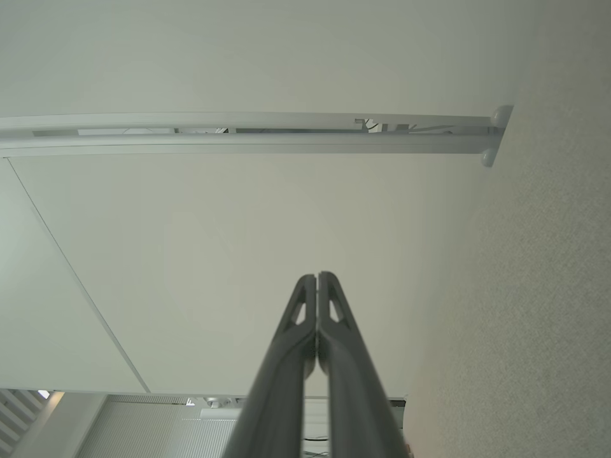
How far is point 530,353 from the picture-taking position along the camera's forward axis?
25.1cm

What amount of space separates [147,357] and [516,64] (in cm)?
129.0

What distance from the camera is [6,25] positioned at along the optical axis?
21.72 inches

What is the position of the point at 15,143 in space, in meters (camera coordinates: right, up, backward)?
(-0.606, 0.180, -0.666)

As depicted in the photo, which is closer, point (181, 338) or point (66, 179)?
point (66, 179)

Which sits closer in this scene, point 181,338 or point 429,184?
point 429,184

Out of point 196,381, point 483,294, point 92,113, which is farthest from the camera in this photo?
point 196,381

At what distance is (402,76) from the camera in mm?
565

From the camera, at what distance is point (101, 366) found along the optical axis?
111.9 centimetres

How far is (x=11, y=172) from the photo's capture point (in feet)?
2.302

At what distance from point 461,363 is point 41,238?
98.1cm

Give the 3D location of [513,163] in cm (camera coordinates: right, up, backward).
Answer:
(21.3, 6.7, -31.7)

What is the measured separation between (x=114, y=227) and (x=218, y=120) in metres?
0.391

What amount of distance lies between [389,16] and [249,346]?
936mm

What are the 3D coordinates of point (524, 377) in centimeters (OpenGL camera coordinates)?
(19.2, -13.0, -25.5)

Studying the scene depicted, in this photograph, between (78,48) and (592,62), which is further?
(78,48)

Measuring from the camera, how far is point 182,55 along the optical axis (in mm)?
569

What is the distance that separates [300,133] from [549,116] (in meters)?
0.445

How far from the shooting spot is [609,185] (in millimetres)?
190

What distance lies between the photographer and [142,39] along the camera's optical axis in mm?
558

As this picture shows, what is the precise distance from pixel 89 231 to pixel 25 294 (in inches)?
15.17

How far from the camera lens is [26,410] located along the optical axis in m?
1.900

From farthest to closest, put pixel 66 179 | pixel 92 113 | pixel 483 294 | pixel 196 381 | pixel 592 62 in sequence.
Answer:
pixel 196 381
pixel 66 179
pixel 92 113
pixel 483 294
pixel 592 62
